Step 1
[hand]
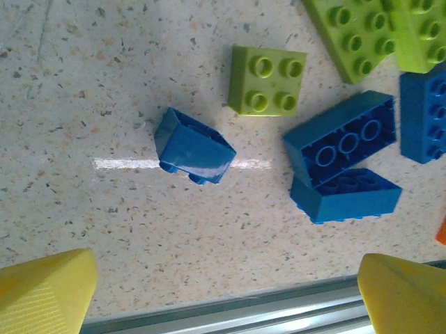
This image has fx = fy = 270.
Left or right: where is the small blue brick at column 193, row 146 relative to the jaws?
Left.
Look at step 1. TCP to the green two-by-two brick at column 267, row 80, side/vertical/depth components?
1.9 centimetres to the right, 5.1 centimetres up, 6.7 centimetres forward.
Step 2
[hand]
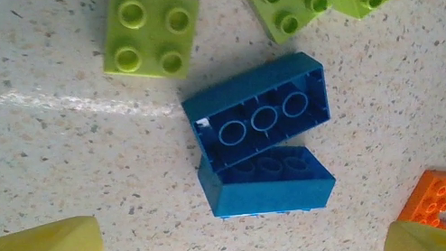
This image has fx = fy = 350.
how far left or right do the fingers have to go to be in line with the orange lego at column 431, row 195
14.4 centimetres to the right.
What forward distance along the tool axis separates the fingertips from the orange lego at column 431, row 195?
14.1 centimetres.
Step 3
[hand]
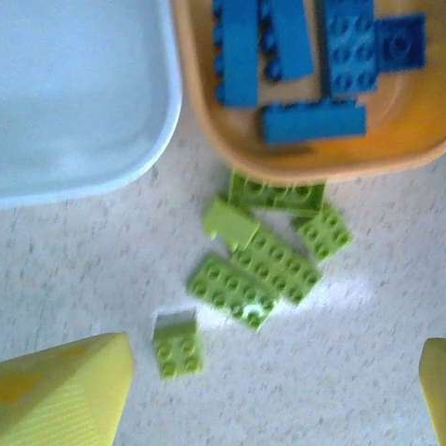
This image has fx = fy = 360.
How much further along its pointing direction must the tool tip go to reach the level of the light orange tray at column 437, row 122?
15.8 centimetres.
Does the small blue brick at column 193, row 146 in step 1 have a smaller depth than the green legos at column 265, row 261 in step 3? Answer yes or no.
Yes.
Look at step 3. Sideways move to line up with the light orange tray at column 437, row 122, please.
9.8 centimetres to the right.
